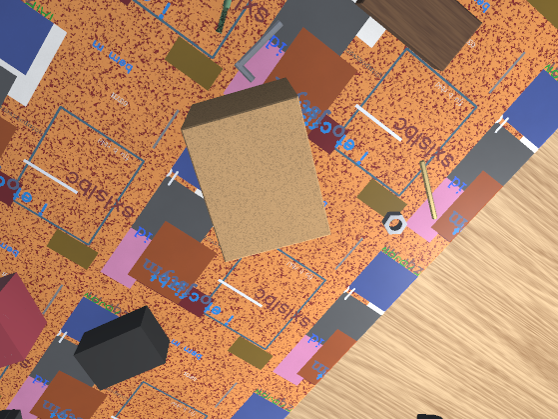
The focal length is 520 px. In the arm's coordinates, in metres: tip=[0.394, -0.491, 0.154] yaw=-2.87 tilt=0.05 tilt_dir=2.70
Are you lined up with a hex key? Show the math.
Hex key: pixel (256, 49)
Spot straight below the gripper: (229, 180)
Error right in the image ≈ 0.017 m
Error up in the image ≈ 0.070 m
Image right, in the arm's axes = (cos(yaw), sin(yaw)) = (cos(-2.87), sin(-2.87)) = (-0.963, -0.268)
Image up, in the arm's axes = (-sin(yaw), cos(yaw)) = (0.268, -0.963)
Move = error right × image right + error up × image up = 0.017 × (-0.963, -0.268) + 0.070 × (0.268, -0.963) = (0.002, -0.072) m
New position = tip + move = (0.394, -0.491) + (0.002, -0.072) = (0.396, -0.563) m
Length of the move = √(0.002² + (-0.072)²) = 0.072 m
Lined up (within 0.02 m)? 0.072 ≥ 0.02, so no
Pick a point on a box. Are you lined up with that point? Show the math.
Box: pixel (256, 169)
Spot straight below the gripper: (229, 180)
Error right in the image ≈ 0.015 m
Error up in the image ≈ 0.007 m
Image right, in the arm's axes = (cos(yaw), sin(yaw)) = (cos(-2.87), sin(-2.87)) = (-0.963, -0.268)
Image up, in the arm's axes = (-sin(yaw), cos(yaw)) = (0.268, -0.963)
Move = error right × image right + error up × image up = 0.015 × (-0.963, -0.268) + 0.007 × (0.268, -0.963) = (-0.013, -0.011) m
New position = tip + move = (0.394, -0.491) + (-0.013, -0.011) = (0.381, -0.502) m
Length of the move = √((-0.013)² + (-0.011)²) = 0.017 m
Lined up (within 0.02 m)? 0.017 < 0.02, so yes
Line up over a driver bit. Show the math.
Driver bit: pixel (428, 189)
Spot straight below the gripper: (229, 180)
Error right in the image ≈ 0.153 m
Error up in the image ≈ -0.033 m
Image right, in the arm's axes = (cos(yaw), sin(yaw)) = (cos(-2.87), sin(-2.87)) = (-0.963, -0.268)
Image up, in the arm's axes = (-sin(yaw), cos(yaw)) = (0.268, -0.963)
Move = error right × image right + error up × image up = 0.153 × (-0.963, -0.268) + (-0.033) × (0.268, -0.963) = (-0.156, -0.009) m
New position = tip + move = (0.394, -0.491) + (-0.156, -0.009) = (0.238, -0.500) m
Length of the move = √((-0.156)² + (-0.009)²) = 0.156 m
Lined up already (within 0.02 m)? 0.156 ≥ 0.02, so no
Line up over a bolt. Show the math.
Bolt: pixel (227, 3)
Spot straight below the gripper: (229, 180)
Error right in the image ≈ -0.001 m
Error up in the image ≈ 0.099 m
Image right, in the arm's axes = (cos(yaw), sin(yaw)) = (cos(-2.87), sin(-2.87)) = (-0.963, -0.268)
Image up, in the arm's axes = (-sin(yaw), cos(yaw)) = (0.268, -0.963)
Move = error right × image right + error up × image up = -0.001 × (-0.963, -0.268) + 0.099 × (0.268, -0.963) = (0.027, -0.095) m
New position = tip + move = (0.394, -0.491) + (0.027, -0.095) = (0.421, -0.586) m
Length of the move = √(0.027² + (-0.095)²) = 0.099 m
Lined up already (within 0.02 m)? 0.099 ≥ 0.02, so no
